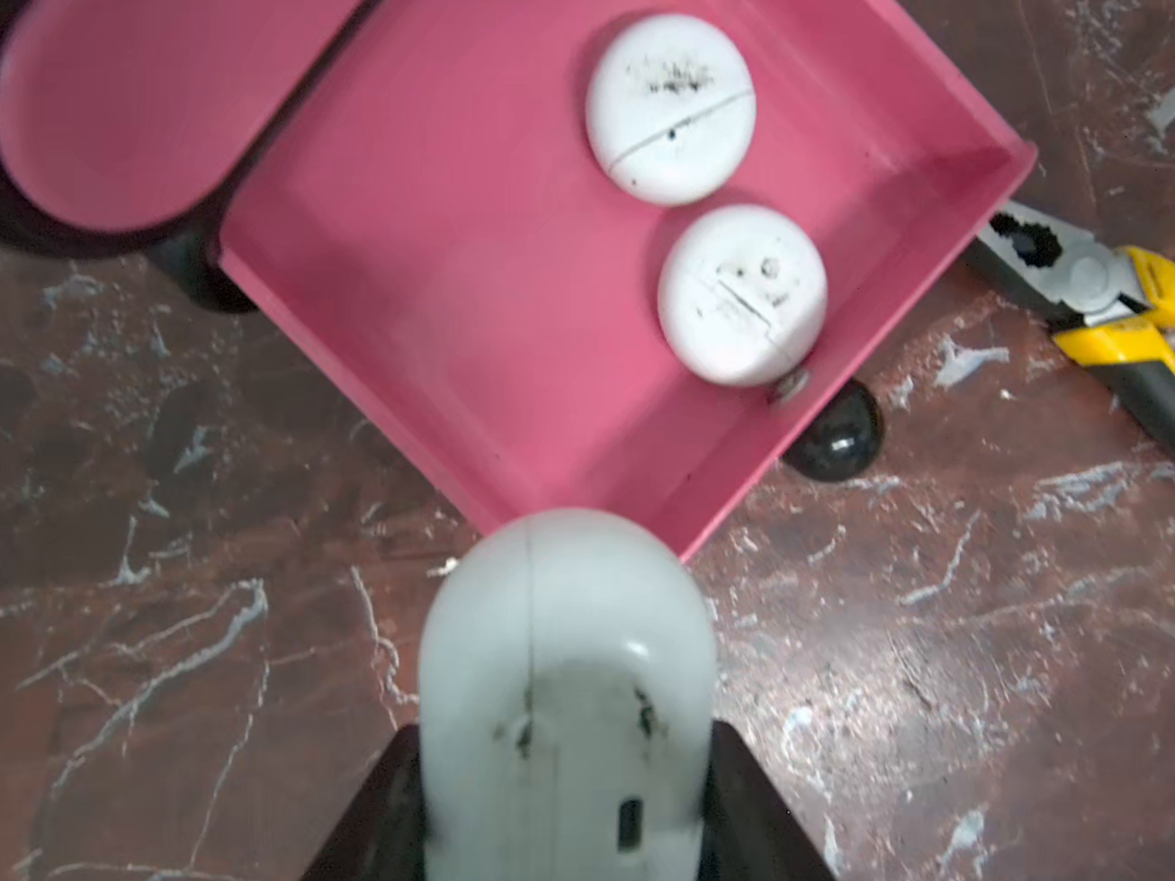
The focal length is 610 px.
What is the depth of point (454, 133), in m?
0.190
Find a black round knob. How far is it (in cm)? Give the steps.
Location: (836, 449)
Edges: (809, 479), (876, 402)
Apparent size = sqrt((876 - 809)^2 + (479 - 402)^2) = 102 px
Physical size: about 2.7 cm
Distance from the camera = focal length * physical size / apparent size = 610 * 2.7 / 102 = 16.1 cm
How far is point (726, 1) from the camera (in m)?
0.191
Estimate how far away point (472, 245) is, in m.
0.191
